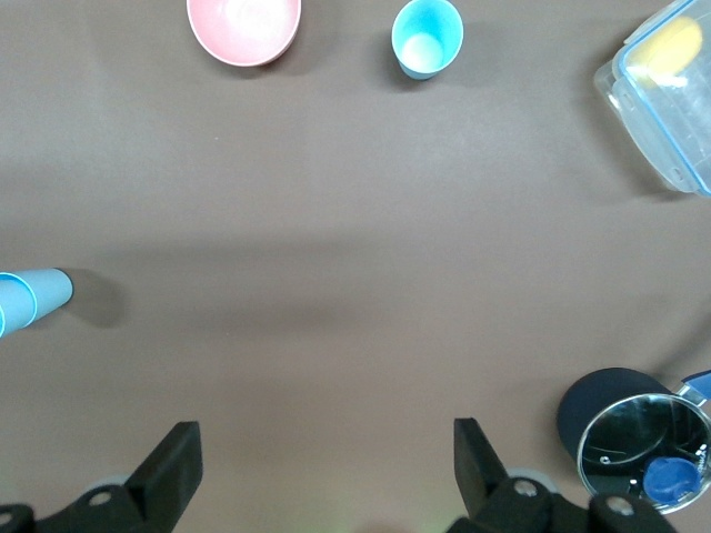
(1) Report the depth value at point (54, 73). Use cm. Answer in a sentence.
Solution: The camera is separated from point (54, 73) by 57.5 cm.
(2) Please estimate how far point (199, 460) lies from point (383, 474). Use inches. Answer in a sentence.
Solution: The actual distance between point (199, 460) and point (383, 474) is close to 22.4 in.
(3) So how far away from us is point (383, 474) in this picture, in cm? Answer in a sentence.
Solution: Point (383, 474) lies at roughly 65.5 cm from the camera.
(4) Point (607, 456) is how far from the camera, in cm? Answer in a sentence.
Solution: Along the camera's viewing axis, point (607, 456) is 56.3 cm out.
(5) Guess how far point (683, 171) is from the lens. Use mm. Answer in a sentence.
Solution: Along the camera's viewing axis, point (683, 171) is 497 mm out.
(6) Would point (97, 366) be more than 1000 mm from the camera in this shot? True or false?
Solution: False.
